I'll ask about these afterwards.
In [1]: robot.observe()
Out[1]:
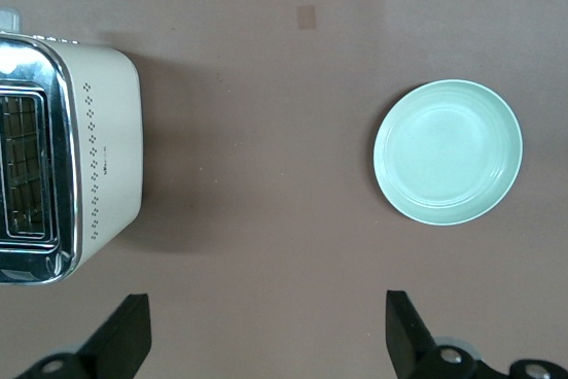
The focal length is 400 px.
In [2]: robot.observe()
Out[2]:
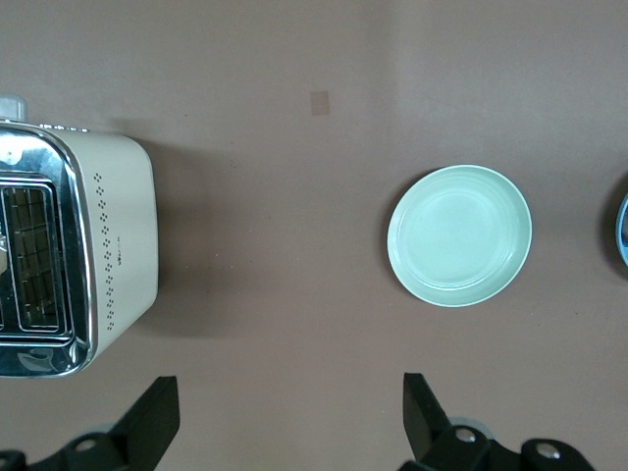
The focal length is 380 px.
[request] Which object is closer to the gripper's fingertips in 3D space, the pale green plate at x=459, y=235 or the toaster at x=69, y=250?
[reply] toaster
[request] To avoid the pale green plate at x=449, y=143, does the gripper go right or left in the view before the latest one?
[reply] left
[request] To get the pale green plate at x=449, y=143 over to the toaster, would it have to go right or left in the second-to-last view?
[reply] left
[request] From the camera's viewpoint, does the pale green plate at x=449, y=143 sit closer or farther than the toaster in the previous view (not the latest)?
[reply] farther
